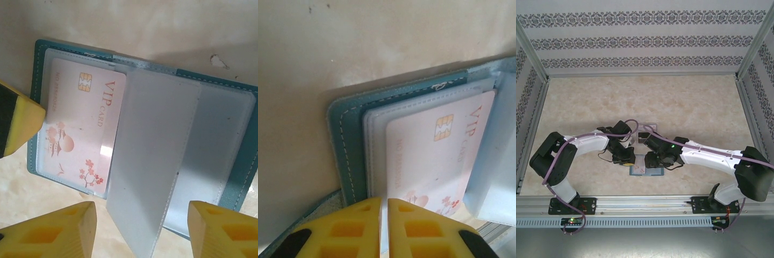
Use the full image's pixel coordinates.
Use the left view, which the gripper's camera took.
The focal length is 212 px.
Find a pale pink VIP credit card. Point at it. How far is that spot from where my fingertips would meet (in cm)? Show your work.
Where the fingertips would meet: pixel (142, 211), depth ≈ 9.3 cm
Pale pink VIP credit card: pixel (76, 123), depth ≈ 14.5 cm
Forward = object depth - fingertip depth = 14.5 - 9.3 = 5.2 cm
Right of the fingertips ≈ -4.5 cm
Down from the fingertips ≈ -4.0 cm
Distance = √(forward² + right² + down²) = √(5.2² + (-4.5)² + (-4.0)²) = 8.0 cm
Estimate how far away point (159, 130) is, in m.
0.106
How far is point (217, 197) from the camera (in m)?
0.135
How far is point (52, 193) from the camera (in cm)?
17.7
